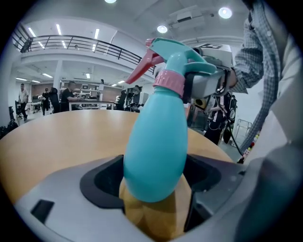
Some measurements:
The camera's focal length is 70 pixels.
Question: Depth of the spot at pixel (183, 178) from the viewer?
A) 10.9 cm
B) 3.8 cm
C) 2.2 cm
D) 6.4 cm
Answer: A

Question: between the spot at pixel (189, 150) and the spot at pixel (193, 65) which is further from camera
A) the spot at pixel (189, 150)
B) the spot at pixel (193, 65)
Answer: A

